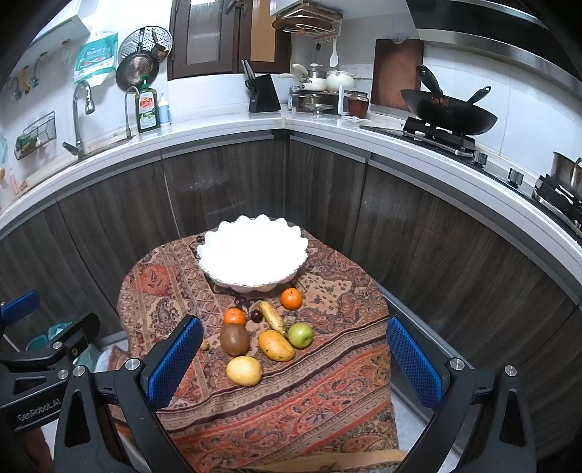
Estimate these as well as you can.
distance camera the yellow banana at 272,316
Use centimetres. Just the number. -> 44.8
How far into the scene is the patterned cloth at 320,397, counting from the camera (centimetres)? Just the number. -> 32.2
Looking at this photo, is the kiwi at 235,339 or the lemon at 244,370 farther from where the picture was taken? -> kiwi
